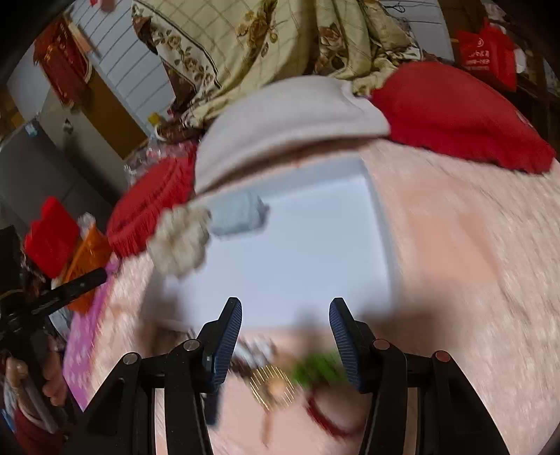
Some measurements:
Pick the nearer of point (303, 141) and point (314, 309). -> point (314, 309)
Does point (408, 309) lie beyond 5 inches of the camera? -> yes
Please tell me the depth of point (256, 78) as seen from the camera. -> ~24.6 inches
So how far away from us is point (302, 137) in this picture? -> ~12.0 inches
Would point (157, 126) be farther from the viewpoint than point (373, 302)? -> yes
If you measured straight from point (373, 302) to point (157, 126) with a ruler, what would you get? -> ~43.4 inches
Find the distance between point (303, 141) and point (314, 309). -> ~10.2 inches
